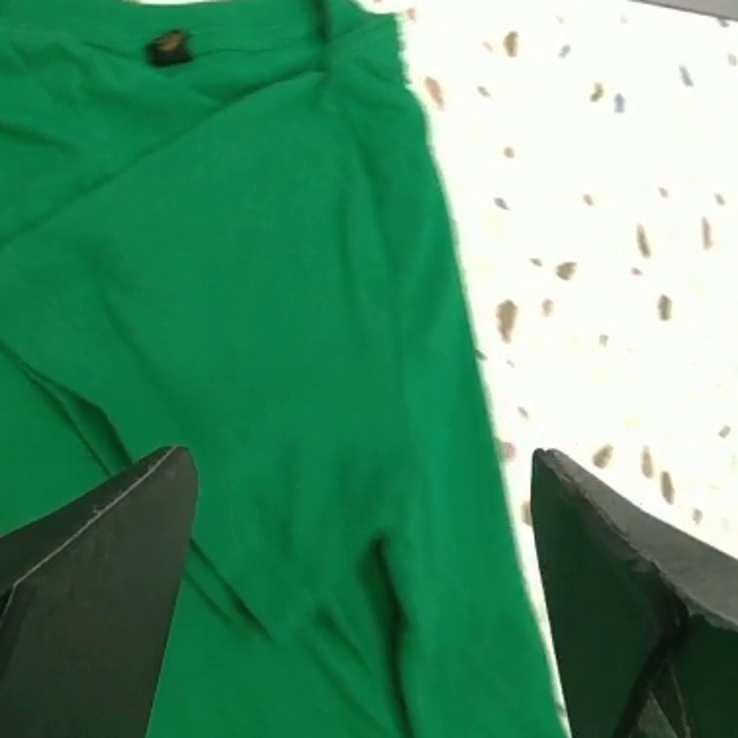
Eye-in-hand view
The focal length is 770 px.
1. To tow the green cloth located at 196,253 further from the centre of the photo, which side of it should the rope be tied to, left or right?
left
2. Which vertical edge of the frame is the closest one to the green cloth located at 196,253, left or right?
left
